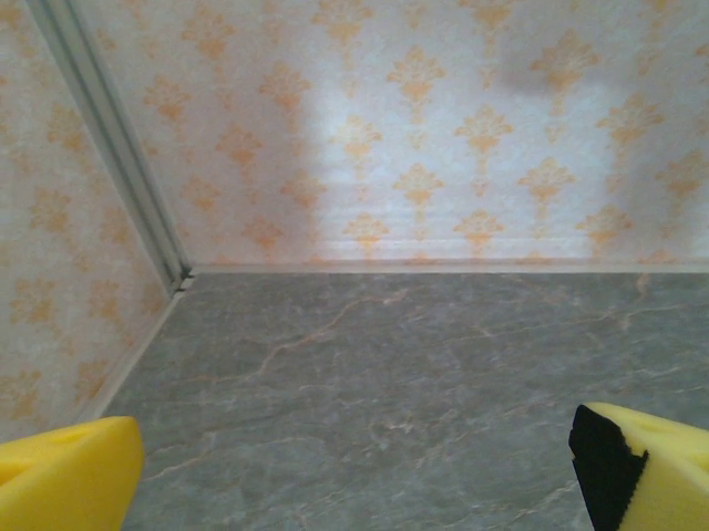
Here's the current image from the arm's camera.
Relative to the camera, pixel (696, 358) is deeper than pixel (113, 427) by 30 centimeters.
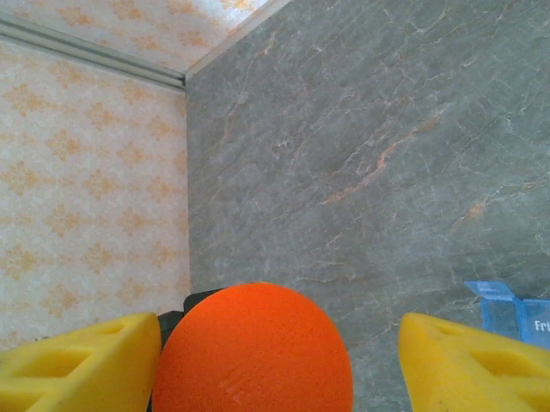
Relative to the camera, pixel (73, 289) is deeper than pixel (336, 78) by 17 centimeters.
